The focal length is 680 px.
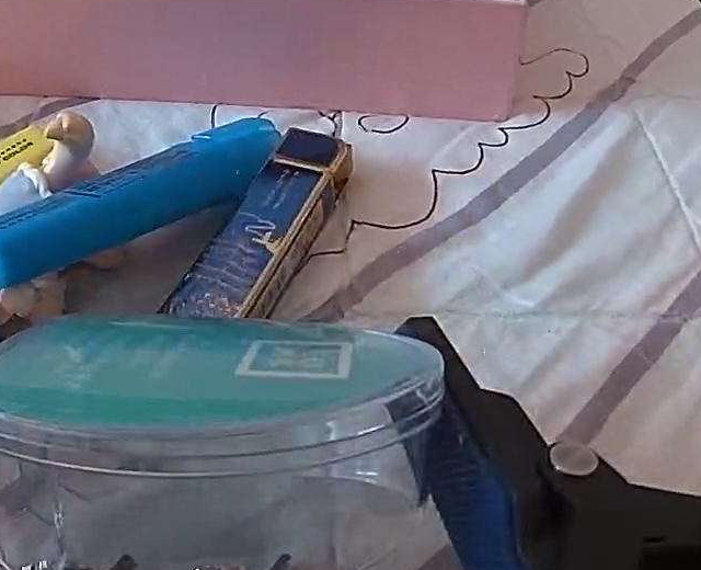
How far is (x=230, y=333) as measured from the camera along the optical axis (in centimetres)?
10.6

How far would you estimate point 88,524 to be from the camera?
82 millimetres

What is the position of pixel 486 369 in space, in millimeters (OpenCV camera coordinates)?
(34, 21, 162)

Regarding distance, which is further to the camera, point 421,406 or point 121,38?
point 121,38

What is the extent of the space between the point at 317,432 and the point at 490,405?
1.05 inches

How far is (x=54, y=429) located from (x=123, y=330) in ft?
0.09

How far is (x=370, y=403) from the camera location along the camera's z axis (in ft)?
0.30

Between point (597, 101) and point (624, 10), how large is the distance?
7.4 cm

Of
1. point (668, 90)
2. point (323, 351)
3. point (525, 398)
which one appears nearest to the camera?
point (323, 351)

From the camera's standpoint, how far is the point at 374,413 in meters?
0.09

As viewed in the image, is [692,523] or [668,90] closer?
[692,523]

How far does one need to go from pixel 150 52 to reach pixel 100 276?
0.08m

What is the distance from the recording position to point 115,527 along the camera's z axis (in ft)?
0.27

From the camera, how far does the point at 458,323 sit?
0.559 feet

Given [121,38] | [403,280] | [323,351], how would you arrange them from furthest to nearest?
[121,38], [403,280], [323,351]

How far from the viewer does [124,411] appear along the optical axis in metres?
0.08

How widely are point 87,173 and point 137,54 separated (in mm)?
55

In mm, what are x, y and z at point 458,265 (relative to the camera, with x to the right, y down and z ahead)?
(29, -5, 182)

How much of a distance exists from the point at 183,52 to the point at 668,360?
0.17m

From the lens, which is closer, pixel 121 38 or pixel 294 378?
pixel 294 378

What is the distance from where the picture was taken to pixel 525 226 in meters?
0.19

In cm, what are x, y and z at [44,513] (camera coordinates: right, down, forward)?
(-3.9, 3.3, 8.2)

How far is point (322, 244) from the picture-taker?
0.608ft
